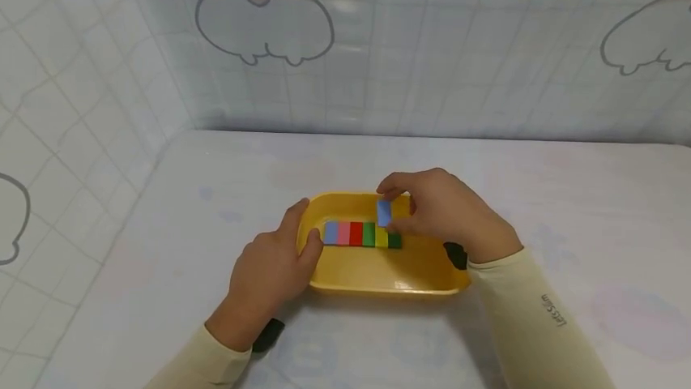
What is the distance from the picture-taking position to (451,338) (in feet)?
1.635

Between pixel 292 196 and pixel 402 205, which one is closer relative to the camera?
pixel 402 205

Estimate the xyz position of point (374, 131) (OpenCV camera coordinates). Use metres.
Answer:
(0.057, -0.135, 0.722)

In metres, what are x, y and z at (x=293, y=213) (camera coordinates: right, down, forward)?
(-0.070, 0.028, 0.517)

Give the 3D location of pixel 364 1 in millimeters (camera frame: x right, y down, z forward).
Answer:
(26, -293, 495)

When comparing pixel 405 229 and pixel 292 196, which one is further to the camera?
pixel 292 196

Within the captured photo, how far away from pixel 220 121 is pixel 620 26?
0.698 m

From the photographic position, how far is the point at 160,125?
0.695 meters

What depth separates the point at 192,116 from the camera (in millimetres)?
740

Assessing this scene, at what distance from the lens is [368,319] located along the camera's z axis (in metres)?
0.519

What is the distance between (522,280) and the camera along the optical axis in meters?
0.399

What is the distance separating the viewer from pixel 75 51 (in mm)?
446

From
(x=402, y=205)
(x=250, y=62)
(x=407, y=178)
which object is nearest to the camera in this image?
(x=407, y=178)

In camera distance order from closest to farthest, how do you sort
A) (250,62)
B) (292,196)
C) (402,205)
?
1. (402,205)
2. (250,62)
3. (292,196)

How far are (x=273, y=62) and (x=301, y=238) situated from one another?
1.048 ft

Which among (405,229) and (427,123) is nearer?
(405,229)

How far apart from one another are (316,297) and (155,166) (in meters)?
0.403

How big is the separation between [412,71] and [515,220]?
12.21 inches

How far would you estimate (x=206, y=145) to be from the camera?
2.418 feet

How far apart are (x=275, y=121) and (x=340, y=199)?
0.795 ft

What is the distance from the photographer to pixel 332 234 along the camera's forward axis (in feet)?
1.913

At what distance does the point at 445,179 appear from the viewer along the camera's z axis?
467mm

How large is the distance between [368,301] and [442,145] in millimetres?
347
